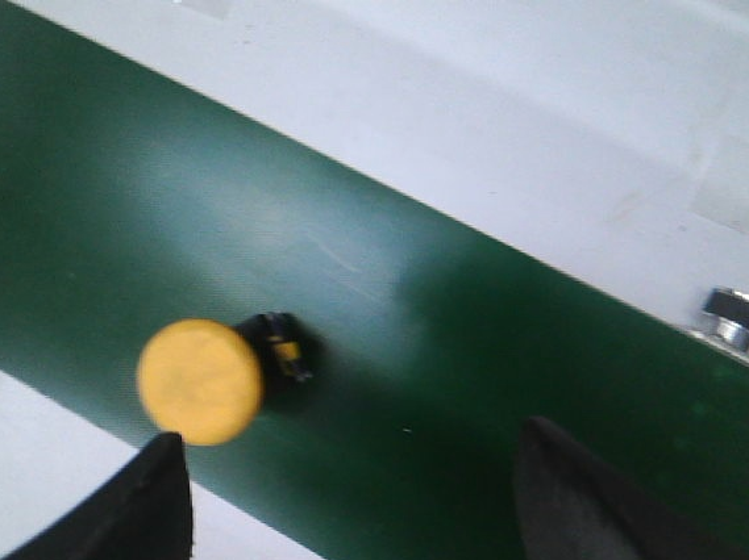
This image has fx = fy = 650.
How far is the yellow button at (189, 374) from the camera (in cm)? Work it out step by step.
Actual span ≈ 4.1 cm
Opposite edges: (143, 349), (255, 410)
Apparent span = sqrt((255 - 143)^2 + (410 - 349)^2) = 128 px
Distance from the camera = focal length * actual span / apparent span = 650 * 4.1 / 128 = 20.8 cm
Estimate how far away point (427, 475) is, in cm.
25.9
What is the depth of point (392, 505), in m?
0.261
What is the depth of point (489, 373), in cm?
25.4
